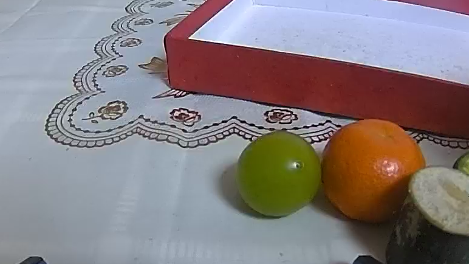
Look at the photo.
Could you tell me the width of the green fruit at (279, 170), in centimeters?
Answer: Roughly 3.3 cm
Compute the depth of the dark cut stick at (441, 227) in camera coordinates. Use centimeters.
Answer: Roughly 12.8 cm
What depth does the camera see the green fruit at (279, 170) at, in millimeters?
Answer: Roughly 168 mm
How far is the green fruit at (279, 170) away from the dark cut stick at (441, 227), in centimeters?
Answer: Roughly 6.4 cm
